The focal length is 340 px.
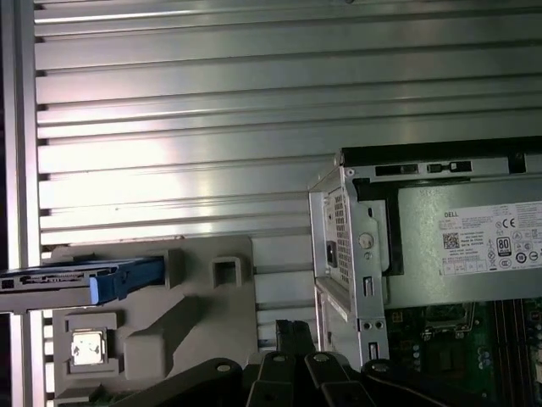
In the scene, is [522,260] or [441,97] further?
[441,97]

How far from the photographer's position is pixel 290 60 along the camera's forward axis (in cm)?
38.2

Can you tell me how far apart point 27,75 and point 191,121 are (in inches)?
7.66

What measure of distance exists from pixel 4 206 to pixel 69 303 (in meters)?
0.25

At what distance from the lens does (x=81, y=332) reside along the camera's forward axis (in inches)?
13.43

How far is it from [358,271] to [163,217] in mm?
245

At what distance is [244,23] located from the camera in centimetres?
38.4

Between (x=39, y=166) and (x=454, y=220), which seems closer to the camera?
(x=454, y=220)

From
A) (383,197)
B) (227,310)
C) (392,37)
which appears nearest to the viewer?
(383,197)

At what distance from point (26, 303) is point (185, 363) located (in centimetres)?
18.9

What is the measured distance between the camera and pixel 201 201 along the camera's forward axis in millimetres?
372

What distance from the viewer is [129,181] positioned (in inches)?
14.65

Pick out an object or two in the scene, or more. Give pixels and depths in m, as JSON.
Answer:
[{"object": "open computer case", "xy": [440, 156], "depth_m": 0.206}, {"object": "ribbed table", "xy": [255, 127], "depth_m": 0.377}, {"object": "power supply", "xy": [474, 246], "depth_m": 0.213}, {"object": "disk", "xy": [59, 281], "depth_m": 0.212}, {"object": "grey holder", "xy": [212, 306], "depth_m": 0.360}]

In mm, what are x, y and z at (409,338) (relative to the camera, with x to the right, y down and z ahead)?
(144, 135, 345)

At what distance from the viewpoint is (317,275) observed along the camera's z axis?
360mm

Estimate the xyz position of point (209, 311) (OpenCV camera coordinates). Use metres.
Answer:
(-0.066, 0.111, 0.359)

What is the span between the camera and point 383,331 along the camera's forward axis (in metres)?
0.19

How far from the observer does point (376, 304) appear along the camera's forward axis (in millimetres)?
195
